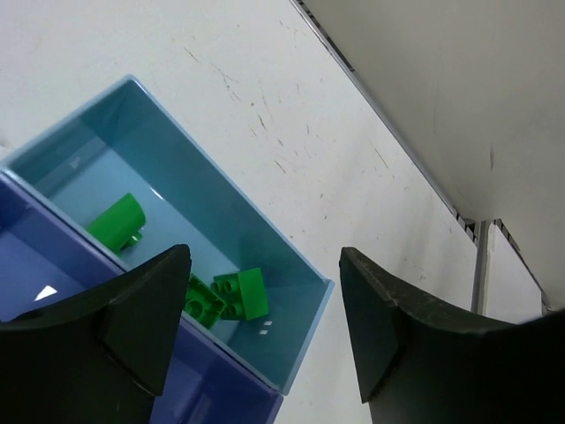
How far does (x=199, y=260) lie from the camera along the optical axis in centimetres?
24.5

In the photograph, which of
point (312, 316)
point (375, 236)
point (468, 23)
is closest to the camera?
point (312, 316)

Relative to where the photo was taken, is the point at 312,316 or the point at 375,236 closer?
the point at 312,316

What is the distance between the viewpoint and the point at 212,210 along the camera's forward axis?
22.2 cm

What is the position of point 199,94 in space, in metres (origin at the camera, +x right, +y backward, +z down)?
(-0.063, -0.281, -0.098)

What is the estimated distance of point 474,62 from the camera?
44.5 cm

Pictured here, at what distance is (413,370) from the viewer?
6.9 centimetres

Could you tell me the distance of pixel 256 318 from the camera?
245 mm

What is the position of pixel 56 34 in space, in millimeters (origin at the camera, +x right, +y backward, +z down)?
(-141, -221, -116)

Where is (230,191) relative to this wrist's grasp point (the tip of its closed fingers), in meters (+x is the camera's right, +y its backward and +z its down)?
(-0.020, -0.049, -0.030)

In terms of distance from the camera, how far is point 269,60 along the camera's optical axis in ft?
1.129

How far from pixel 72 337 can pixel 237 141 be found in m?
0.245

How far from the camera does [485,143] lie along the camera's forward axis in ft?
1.708

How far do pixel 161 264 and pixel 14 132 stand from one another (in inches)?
5.82

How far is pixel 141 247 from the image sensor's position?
0.725 ft

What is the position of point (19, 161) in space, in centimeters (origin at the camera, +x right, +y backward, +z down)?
(-10.1, -13.5, -2.1)

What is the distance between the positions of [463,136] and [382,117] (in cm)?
15.9

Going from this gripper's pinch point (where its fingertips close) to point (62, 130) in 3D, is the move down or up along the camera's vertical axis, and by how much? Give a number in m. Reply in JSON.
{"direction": "up", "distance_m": 0.053}

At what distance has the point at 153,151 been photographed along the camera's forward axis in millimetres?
204

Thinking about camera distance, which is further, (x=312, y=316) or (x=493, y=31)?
(x=493, y=31)

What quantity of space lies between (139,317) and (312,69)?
35.5 cm

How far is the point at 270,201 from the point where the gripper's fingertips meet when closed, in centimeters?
15.7

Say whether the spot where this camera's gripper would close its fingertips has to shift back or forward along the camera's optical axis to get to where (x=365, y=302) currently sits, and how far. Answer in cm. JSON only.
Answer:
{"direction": "back", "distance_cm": 4.2}

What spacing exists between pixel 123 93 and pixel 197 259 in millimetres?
118

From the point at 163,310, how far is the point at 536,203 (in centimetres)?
64.4

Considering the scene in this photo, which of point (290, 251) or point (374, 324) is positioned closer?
point (374, 324)

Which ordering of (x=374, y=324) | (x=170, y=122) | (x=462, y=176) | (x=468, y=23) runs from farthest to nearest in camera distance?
(x=462, y=176)
(x=468, y=23)
(x=170, y=122)
(x=374, y=324)
